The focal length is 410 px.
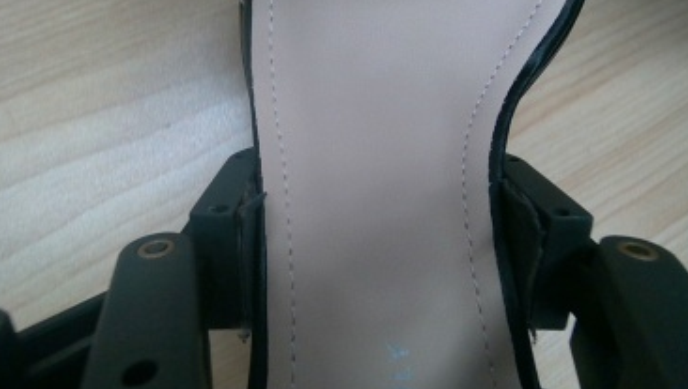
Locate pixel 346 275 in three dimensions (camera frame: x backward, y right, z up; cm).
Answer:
(-8.2, 0.1, -1.6)

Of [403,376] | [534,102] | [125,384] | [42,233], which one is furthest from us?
[534,102]

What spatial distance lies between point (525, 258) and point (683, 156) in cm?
15.0

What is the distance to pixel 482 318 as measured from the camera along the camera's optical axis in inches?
3.14

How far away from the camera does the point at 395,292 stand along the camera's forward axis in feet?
0.267

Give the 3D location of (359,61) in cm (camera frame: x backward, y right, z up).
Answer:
(-8.4, 0.3, 2.8)

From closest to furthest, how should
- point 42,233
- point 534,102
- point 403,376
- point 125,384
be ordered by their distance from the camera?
point 125,384, point 403,376, point 42,233, point 534,102

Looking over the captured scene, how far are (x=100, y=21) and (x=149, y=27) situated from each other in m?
0.015

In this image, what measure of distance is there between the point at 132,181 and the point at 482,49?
0.365ft

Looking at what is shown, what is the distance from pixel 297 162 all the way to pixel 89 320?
0.151ft

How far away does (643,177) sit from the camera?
17.0 centimetres

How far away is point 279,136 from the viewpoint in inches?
3.40

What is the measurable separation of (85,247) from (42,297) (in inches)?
0.75

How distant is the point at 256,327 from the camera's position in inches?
3.16

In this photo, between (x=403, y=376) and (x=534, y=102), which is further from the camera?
(x=534, y=102)

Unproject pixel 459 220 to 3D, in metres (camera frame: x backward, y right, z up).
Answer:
(-0.083, 0.024, -0.005)

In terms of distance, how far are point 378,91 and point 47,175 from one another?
0.359 ft

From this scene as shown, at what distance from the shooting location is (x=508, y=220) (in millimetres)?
85

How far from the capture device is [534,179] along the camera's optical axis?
3.40 inches

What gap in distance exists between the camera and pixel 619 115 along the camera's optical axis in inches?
6.66

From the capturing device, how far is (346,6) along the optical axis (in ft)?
0.272

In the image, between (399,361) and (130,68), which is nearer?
(399,361)
